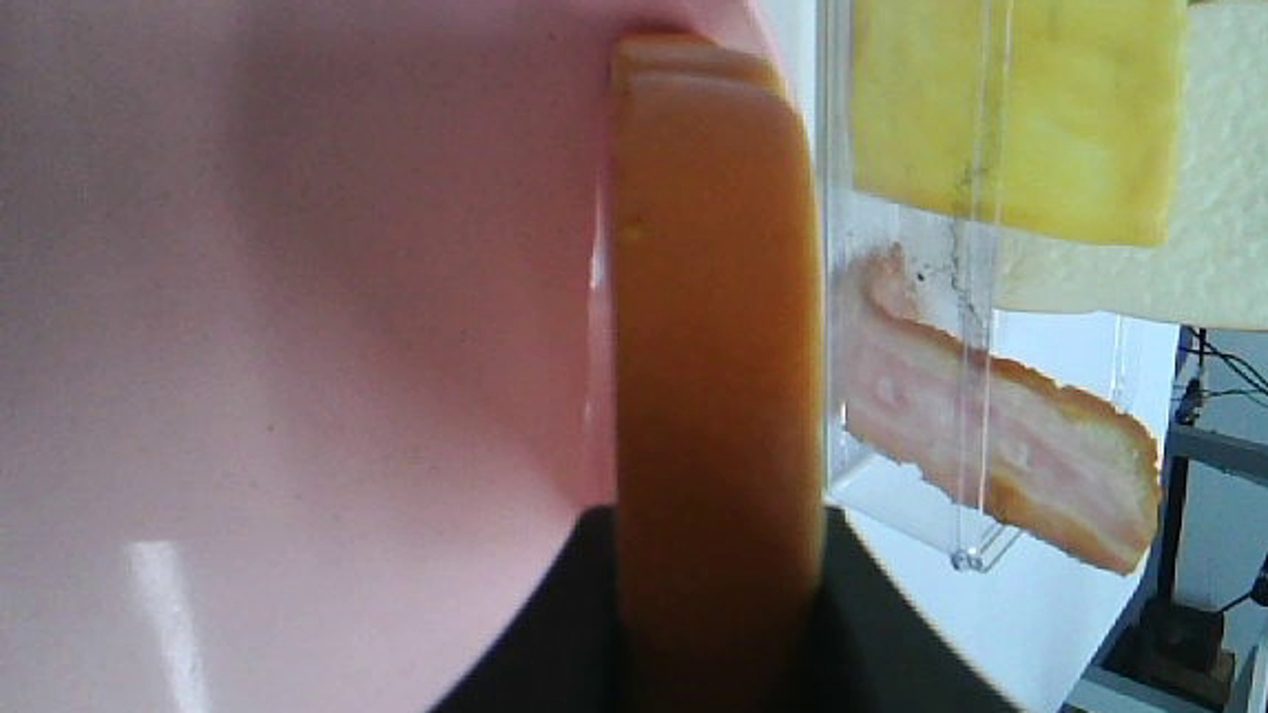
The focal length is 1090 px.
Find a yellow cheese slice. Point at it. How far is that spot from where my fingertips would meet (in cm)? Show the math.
Where the fingertips would meet: at (703, 584), depth ≈ 12.1 cm
Yellow cheese slice: at (1074, 147), depth ≈ 24.3 cm
Ahead = object depth − fingertip depth = 24.3 − 12.1 = 12.2 cm
Right of the fingertips ≈ 8.2 cm
Down from the fingertips ≈ -6.5 cm
Total distance = √(ahead² + right² + down²) = √(12.2² + 8.2² + (-6.5)²) = 16.1 cm
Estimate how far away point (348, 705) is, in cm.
18.7
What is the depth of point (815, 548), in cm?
9.6
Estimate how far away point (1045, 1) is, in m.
0.237
